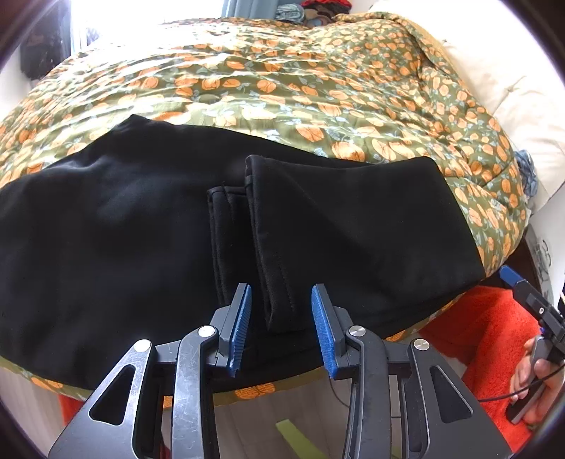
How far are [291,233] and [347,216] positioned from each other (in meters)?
0.058

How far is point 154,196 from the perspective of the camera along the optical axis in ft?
0.458

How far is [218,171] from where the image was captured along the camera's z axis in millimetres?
162

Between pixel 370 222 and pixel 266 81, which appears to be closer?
pixel 370 222

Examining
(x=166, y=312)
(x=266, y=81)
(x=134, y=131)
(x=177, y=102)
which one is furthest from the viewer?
(x=266, y=81)

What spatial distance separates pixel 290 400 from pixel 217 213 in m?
0.589

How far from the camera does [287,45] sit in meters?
0.554

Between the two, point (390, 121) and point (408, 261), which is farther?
point (390, 121)

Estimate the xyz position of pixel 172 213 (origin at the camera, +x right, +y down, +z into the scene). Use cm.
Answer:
(-7.5, -1.3, 13.9)

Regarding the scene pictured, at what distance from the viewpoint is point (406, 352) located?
6.5 centimetres

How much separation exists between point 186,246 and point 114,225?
0.059 m

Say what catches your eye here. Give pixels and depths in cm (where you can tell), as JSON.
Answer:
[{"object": "leg hems", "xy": [279, 300], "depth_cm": 11.9}, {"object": "orange-red rug", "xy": [477, 335]}]

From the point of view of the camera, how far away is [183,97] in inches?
10.29

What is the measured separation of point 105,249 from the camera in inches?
4.52

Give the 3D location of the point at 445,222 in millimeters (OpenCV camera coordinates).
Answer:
(203, -12, 210)

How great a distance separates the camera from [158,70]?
10.80 inches

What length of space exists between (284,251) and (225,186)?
0.065 m

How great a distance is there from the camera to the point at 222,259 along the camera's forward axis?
0.432 feet
